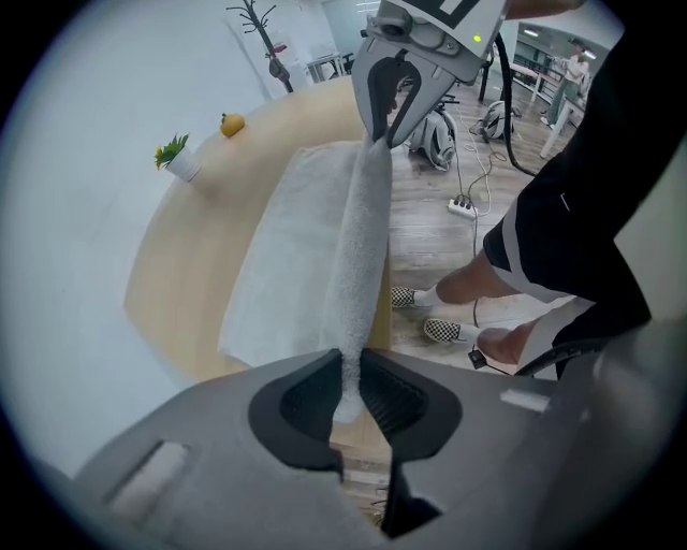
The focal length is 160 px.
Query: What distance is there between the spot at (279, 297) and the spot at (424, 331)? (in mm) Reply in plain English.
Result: Roughly 785mm.
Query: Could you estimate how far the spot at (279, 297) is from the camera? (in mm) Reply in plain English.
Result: Close to 146mm.
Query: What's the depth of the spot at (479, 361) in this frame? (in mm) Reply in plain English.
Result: I'd estimate 452mm.
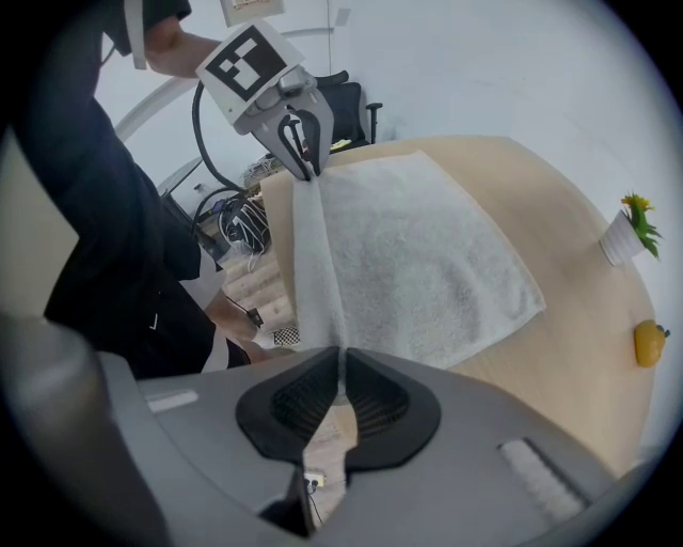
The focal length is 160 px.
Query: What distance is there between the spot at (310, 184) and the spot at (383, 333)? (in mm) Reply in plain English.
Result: Roughly 215mm.
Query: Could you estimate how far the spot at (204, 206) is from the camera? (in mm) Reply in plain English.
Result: Close to 1446mm.
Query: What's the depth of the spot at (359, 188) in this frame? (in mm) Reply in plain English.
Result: I'd estimate 208mm.
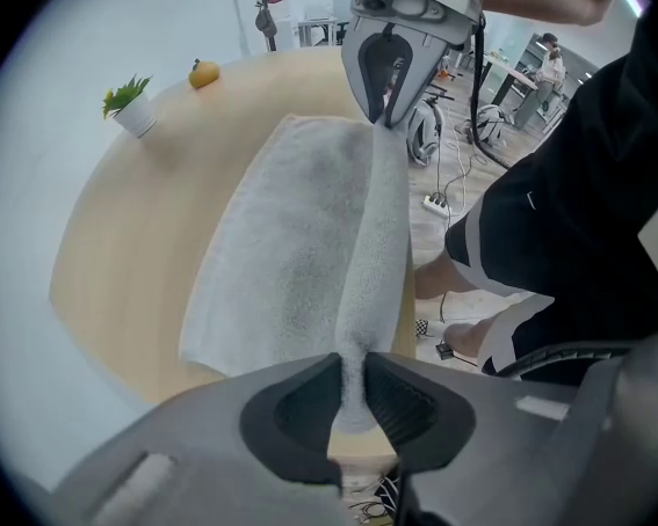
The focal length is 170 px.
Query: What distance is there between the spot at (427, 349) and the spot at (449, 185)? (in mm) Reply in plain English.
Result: Roughly 1102mm.
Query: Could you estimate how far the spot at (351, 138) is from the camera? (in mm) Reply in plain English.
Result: Close to 184mm.
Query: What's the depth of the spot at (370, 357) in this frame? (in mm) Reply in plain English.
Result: I'd estimate 96mm.
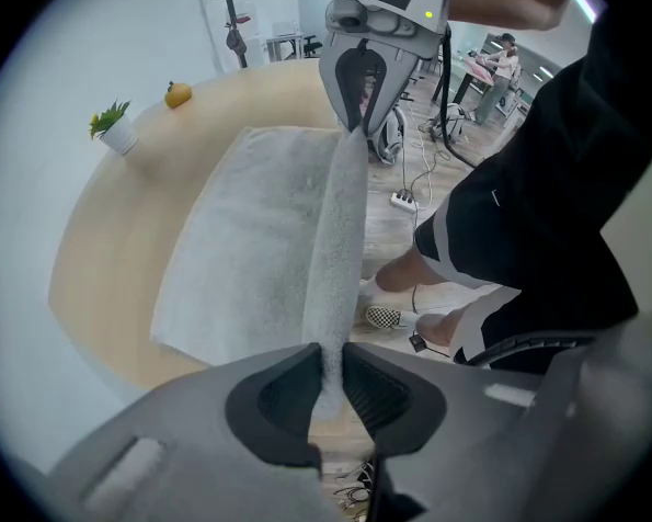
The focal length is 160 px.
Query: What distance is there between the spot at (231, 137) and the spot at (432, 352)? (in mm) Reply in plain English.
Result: Roughly 1168mm.
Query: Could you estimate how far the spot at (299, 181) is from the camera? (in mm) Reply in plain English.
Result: Close to 169mm.
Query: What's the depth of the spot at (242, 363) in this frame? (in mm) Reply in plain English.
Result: I'd estimate 69mm.
